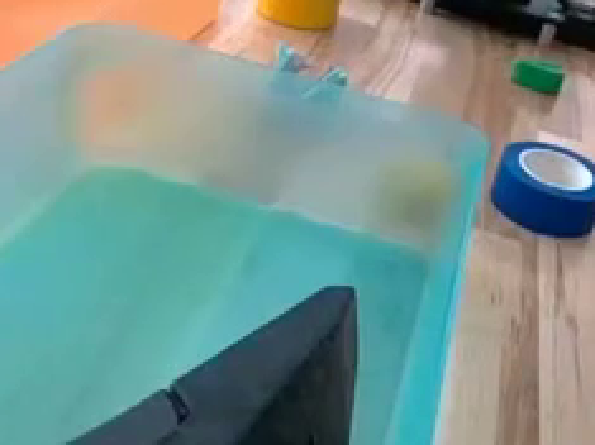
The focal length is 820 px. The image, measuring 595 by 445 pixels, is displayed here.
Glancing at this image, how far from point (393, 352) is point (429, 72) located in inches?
11.28

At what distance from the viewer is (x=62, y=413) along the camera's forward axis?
273 millimetres

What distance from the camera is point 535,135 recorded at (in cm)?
49.1

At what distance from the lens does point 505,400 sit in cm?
29.9

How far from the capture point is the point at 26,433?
0.27 m

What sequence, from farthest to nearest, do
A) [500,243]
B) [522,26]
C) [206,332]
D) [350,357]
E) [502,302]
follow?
[522,26] → [500,243] → [502,302] → [206,332] → [350,357]

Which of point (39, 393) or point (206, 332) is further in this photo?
point (206, 332)

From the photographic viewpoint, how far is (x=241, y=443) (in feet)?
0.23

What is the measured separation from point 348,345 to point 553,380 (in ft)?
0.78

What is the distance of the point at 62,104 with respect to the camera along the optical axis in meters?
0.37

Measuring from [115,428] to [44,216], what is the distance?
0.29 meters

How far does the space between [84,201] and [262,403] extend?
11.92 inches

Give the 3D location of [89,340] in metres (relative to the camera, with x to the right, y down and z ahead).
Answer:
(-0.068, 0.040, 0.300)

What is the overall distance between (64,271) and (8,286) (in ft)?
0.06

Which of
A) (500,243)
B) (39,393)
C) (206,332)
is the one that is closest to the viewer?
(39,393)

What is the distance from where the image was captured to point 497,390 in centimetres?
30.3

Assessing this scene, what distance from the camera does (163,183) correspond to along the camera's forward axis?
15.12 inches

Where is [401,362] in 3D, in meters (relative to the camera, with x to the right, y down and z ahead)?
(0.040, 0.053, 0.308)

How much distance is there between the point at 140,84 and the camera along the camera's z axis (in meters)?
0.37

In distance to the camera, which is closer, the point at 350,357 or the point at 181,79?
the point at 350,357

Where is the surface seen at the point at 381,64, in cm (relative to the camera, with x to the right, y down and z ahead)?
(5.7, -10.6, 55.0)

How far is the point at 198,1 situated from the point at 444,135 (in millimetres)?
236

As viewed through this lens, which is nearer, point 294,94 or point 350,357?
point 350,357
